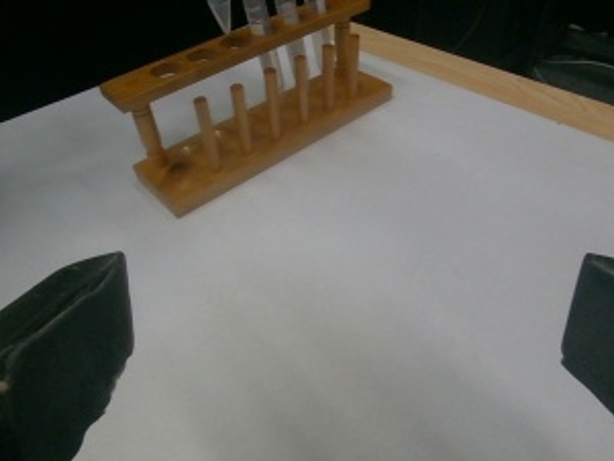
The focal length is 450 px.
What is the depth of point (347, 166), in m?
0.362
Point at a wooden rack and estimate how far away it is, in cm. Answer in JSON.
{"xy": [192, 170], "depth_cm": 34.6}
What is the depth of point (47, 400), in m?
0.062
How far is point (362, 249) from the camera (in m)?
0.299
